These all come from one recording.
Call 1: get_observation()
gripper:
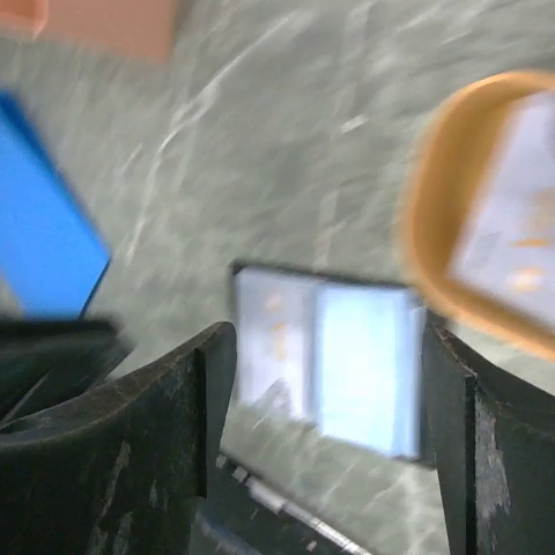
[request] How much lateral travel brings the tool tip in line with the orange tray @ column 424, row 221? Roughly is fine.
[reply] Something like 4cm to the right.
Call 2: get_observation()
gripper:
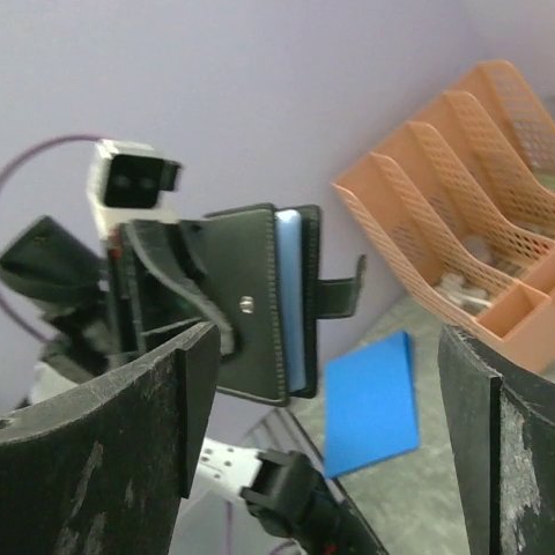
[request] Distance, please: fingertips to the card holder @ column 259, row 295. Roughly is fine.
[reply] Distance is 12cm.
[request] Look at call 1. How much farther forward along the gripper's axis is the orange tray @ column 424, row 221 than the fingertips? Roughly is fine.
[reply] Roughly 9cm.
